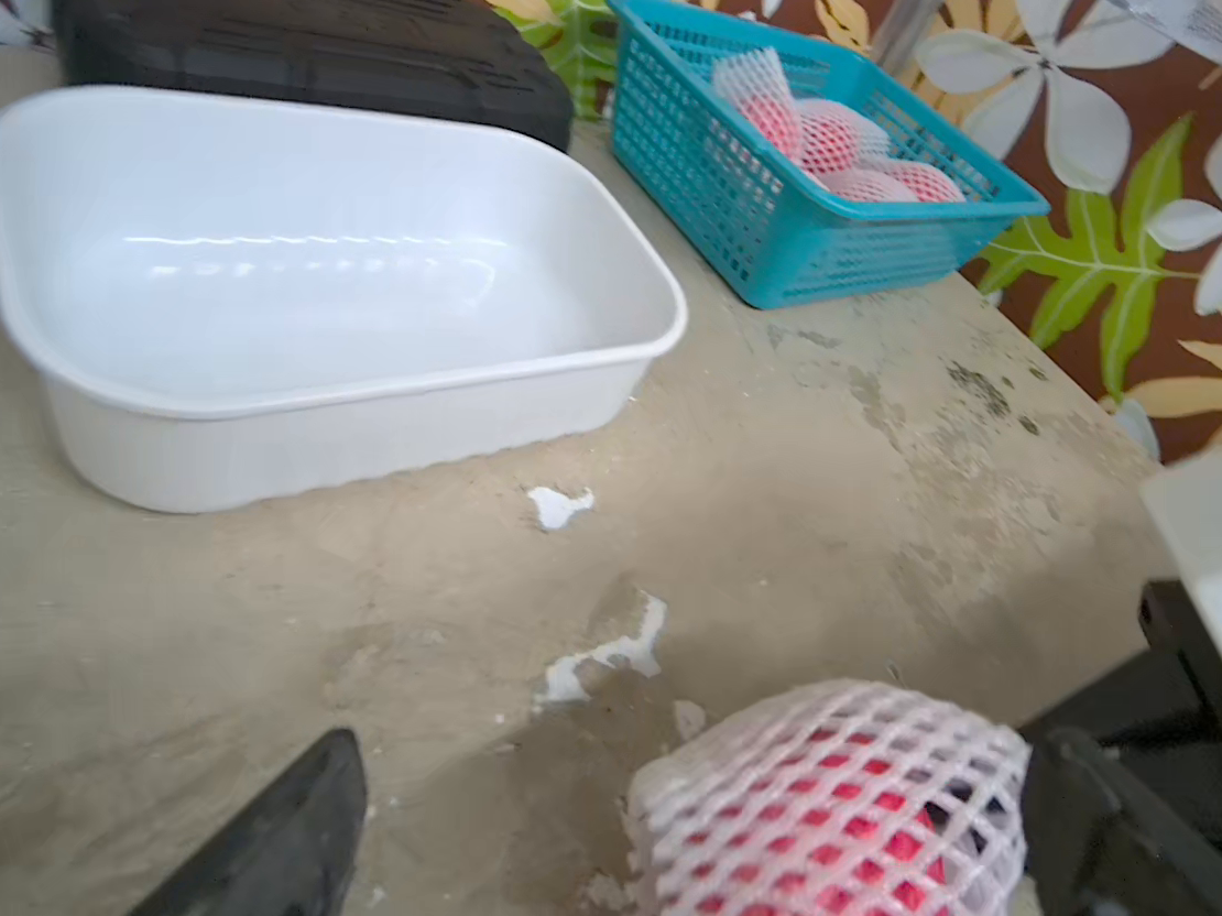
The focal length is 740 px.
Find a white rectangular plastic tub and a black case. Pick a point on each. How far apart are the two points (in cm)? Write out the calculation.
White rectangular plastic tub: pixel (306, 296), depth: about 33.7 cm
Black case: pixel (188, 12), depth: about 33.7 cm
Gap in the image plane: about 13.3 cm
Depth gap = 33.7 - 33.7 = 0.0 cm
Total distance = sqrt(gap in the image plane^2 + depth gap^2) = sqrt(13.3^2 + 0.0^2) = 13.3 cm
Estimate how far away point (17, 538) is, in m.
0.22
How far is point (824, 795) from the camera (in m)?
0.18
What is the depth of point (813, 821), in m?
0.18
